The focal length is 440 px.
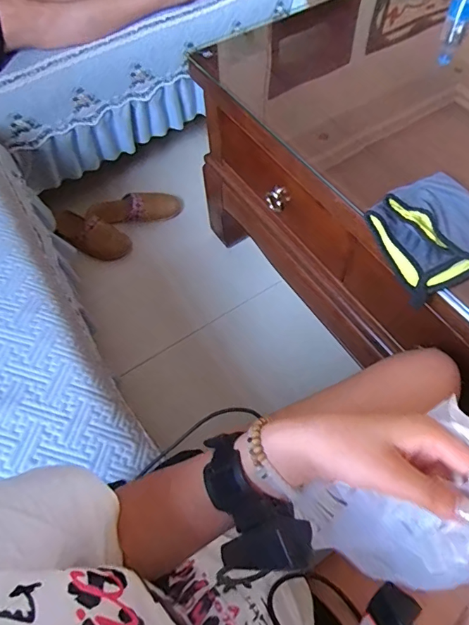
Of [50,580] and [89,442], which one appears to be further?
[89,442]

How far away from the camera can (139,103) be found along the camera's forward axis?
116.7cm

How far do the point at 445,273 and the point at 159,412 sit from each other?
0.90m

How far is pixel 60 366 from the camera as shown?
650mm

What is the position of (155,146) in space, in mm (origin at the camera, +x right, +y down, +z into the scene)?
(-242, -512, 1326)

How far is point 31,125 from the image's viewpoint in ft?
3.39

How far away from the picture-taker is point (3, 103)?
3.221 ft

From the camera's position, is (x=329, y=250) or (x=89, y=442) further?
(x=329, y=250)

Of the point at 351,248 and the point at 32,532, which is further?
the point at 351,248

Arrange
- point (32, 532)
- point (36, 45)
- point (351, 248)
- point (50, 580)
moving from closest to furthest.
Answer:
point (50, 580) → point (32, 532) → point (351, 248) → point (36, 45)

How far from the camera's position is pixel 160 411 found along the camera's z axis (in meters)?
1.23

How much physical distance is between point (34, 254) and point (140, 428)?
0.35 metres

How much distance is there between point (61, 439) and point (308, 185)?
1.657 feet

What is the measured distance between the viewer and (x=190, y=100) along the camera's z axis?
125.6 cm

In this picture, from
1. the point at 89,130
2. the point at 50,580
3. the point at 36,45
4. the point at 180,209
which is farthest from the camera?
the point at 180,209

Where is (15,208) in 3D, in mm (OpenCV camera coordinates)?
(-403, -193, 807)

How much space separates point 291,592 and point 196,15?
121.3 cm

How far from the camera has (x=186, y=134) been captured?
1.35 meters

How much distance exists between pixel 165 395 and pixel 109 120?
76.3cm

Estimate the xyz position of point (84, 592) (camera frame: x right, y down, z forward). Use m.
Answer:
(-0.084, 0.157, 0.260)

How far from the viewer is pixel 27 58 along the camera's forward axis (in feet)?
3.21

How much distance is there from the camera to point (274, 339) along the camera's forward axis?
1.21 meters

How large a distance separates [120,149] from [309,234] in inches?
28.52
